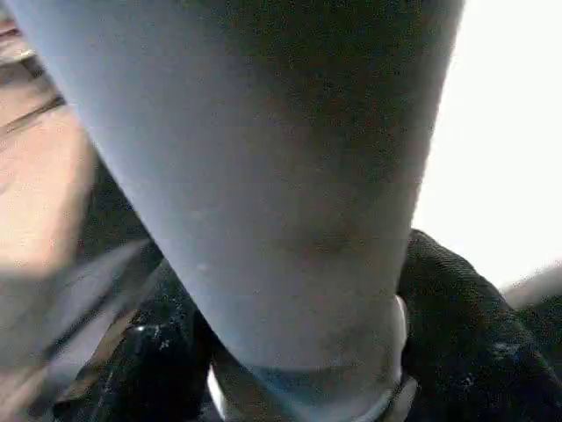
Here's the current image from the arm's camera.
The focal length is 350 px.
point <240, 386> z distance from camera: 8.5 cm
